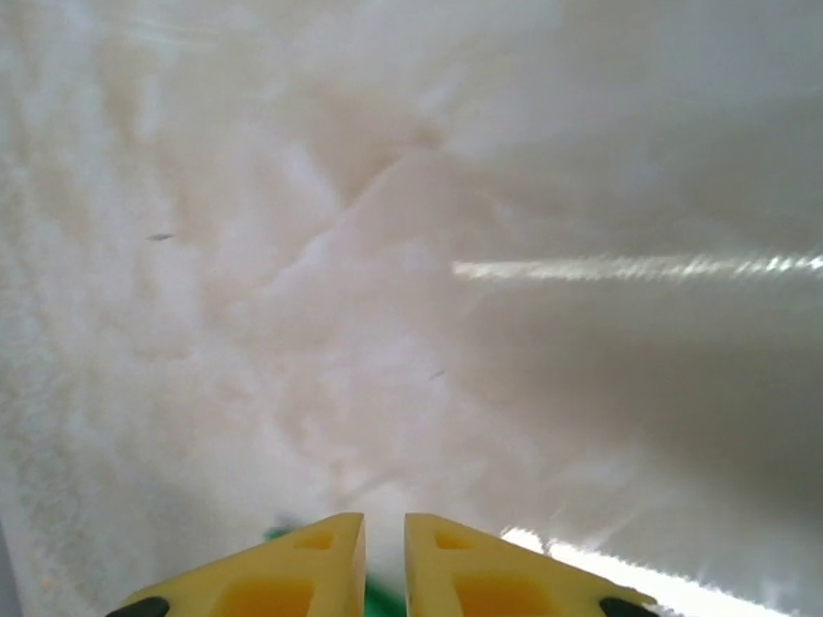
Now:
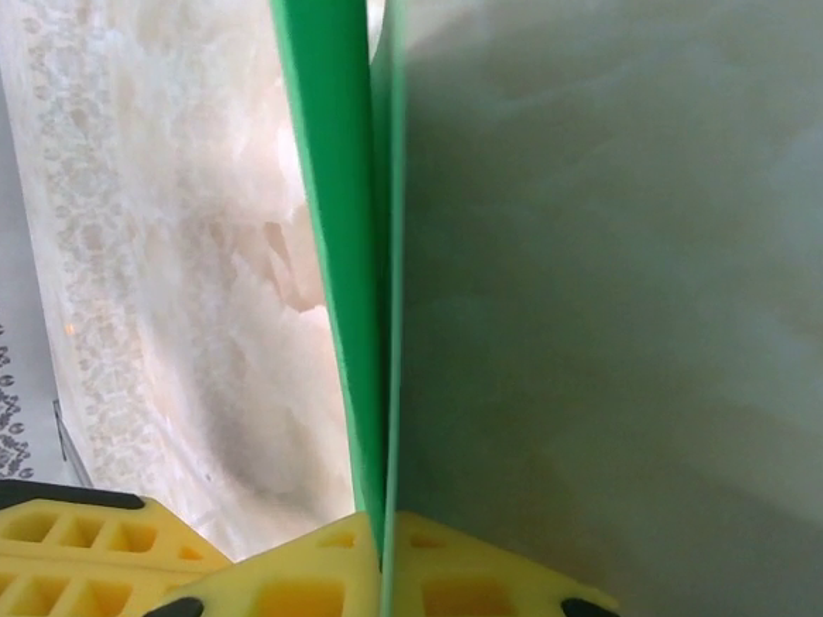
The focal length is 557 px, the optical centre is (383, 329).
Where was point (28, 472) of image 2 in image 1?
out of view
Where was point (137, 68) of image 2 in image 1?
[115, 462]
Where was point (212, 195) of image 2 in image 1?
[179, 563]
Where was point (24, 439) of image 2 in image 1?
out of view
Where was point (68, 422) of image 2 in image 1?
out of view
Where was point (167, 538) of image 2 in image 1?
out of view
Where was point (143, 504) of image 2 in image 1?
out of view
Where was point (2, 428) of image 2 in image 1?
out of view
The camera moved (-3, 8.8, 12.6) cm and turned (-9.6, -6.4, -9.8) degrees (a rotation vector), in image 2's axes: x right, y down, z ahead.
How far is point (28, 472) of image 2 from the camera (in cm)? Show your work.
In image 1: out of view, so can't triangulate
Depth by eye ≈ 62.2 cm
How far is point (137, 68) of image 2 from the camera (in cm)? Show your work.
In image 1: (115, 462)
Lens distortion: small
Without the rotation = (115, 462) rotated by (9.6, 6.4, 9.8) degrees = (182, 324)
Disparity in y = 324 - 68 = 256 px
Pixels from centre = 324 - 329 = -5 px
Depth = (focal length * move down - pixels from centre * move ahead) / disparity = (557 * 8.8 - (-5) * 12.6) / 256 = (4901.6 - (-63)) / 256 = 4964.6 / 256 = 19.4 cm
